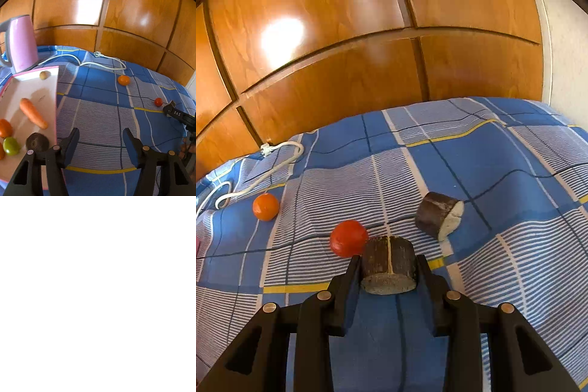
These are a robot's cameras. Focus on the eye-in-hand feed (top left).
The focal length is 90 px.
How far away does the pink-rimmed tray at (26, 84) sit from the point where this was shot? 22.5 centimeters
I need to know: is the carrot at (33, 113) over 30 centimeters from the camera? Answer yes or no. no
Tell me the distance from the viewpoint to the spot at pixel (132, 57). 45.3 centimeters
